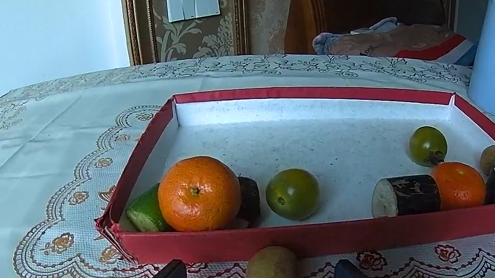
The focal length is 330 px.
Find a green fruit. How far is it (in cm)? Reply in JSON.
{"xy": [292, 190], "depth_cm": 19.8}
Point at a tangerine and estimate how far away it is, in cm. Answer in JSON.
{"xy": [198, 192], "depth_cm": 16.1}
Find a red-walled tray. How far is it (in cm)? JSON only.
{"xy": [309, 240], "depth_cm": 17.3}
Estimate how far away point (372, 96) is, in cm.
32.6
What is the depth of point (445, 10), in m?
2.385
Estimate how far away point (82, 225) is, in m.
0.214
